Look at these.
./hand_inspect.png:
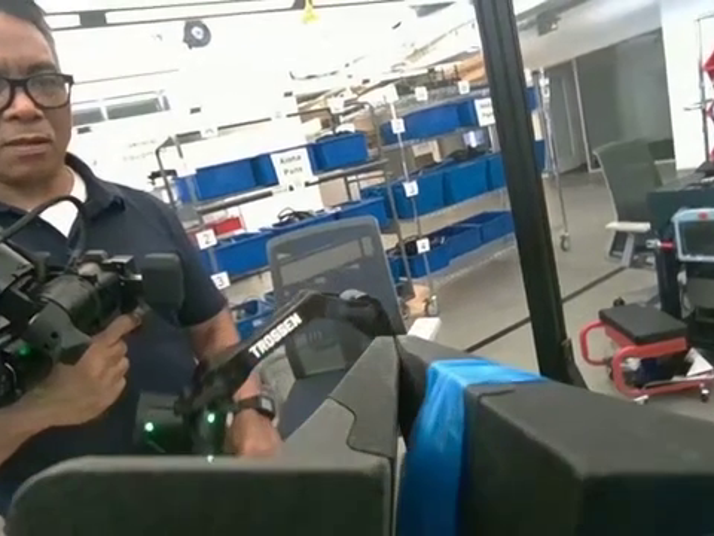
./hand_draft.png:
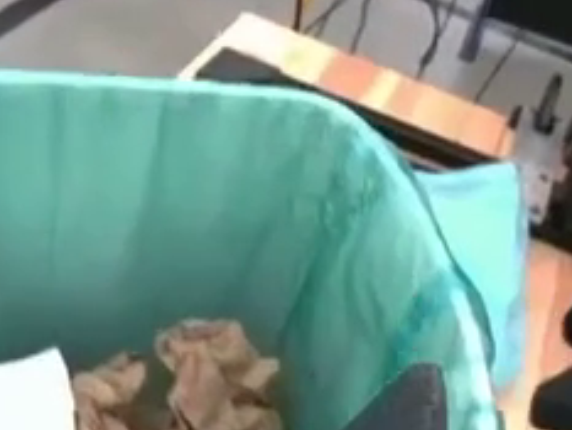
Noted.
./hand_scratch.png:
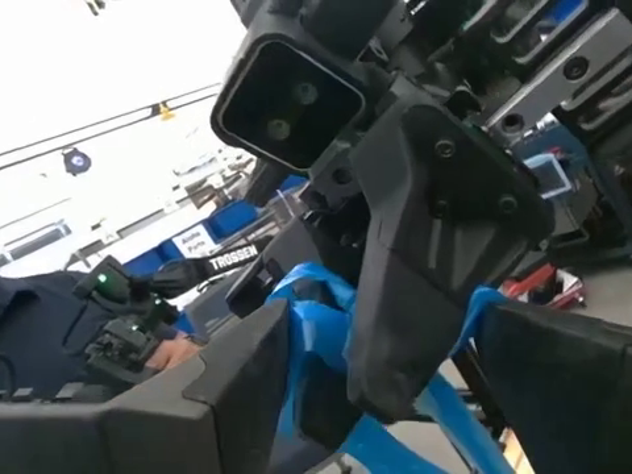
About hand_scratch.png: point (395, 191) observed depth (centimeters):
11
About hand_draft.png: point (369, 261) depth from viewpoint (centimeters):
30
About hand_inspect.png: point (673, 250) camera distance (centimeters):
236
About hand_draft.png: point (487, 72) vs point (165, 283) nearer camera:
point (165, 283)
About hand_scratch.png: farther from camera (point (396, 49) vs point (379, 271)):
point (396, 49)
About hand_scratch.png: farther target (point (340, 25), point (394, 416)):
point (340, 25)
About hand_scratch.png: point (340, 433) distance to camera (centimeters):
11
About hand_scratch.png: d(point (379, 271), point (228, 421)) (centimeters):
5
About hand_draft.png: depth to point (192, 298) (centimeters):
36
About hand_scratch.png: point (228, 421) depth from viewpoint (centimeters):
7
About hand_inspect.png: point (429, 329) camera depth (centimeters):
165
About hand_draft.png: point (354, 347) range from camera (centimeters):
30
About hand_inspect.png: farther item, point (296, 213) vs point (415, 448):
point (296, 213)
